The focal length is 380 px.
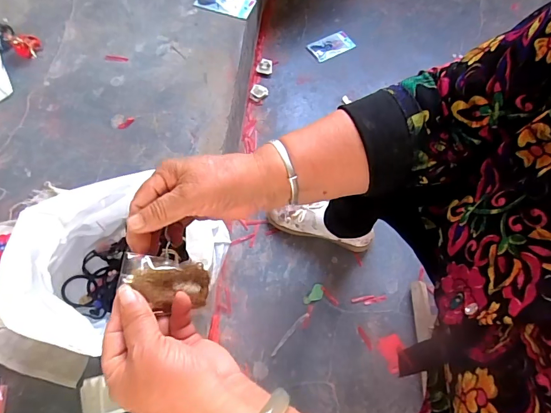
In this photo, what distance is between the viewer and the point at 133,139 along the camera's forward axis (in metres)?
0.748

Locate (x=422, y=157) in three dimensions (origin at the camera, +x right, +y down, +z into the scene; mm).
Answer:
(140, -46, 358)

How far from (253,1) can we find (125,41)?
1.064ft

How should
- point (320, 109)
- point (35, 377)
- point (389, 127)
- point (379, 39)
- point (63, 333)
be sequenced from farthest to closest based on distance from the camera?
point (379, 39), point (320, 109), point (35, 377), point (63, 333), point (389, 127)

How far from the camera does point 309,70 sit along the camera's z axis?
1097mm

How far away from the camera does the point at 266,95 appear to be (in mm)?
1043

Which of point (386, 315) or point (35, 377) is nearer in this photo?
point (35, 377)

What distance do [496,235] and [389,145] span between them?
120 millimetres

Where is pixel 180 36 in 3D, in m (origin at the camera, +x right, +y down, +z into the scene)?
(-0.218, -0.394, 0.875)

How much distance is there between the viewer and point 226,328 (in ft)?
2.551

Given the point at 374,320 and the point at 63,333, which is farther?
the point at 374,320

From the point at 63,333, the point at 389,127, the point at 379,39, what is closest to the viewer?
the point at 389,127

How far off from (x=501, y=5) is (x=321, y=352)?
1252mm

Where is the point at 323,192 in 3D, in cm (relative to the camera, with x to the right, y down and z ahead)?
(4.5, -1.3, 35.6)

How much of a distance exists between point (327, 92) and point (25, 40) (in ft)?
2.377

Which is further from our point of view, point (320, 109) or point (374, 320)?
point (320, 109)

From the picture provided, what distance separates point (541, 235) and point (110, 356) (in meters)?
0.306

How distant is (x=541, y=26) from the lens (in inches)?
9.58

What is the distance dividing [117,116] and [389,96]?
60.2 cm

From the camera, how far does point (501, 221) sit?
26.9 cm

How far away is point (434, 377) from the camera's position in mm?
421

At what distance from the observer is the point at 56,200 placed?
0.516m

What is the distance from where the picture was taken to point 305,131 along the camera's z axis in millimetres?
348
